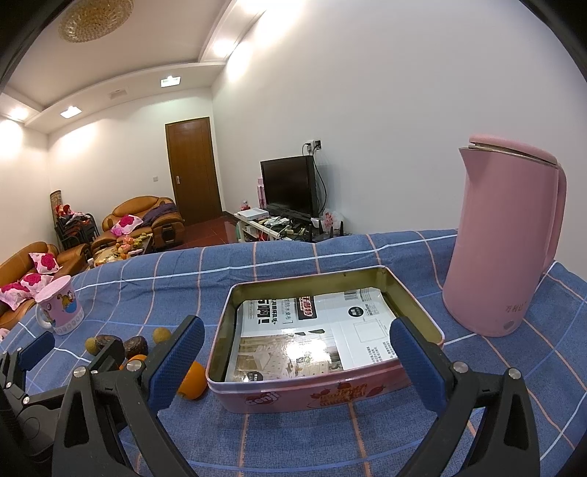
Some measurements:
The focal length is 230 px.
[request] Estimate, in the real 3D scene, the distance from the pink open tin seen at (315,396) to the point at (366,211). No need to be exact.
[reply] 133 centimetres
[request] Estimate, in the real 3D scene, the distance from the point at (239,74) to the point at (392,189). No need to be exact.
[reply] 270 centimetres
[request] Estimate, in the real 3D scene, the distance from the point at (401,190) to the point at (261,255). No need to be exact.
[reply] 103 centimetres
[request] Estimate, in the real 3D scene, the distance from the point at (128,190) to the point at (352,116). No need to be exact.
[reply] 395 centimetres
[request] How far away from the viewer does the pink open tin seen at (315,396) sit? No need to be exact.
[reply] 15 centimetres
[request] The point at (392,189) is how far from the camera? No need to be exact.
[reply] 113 centimetres
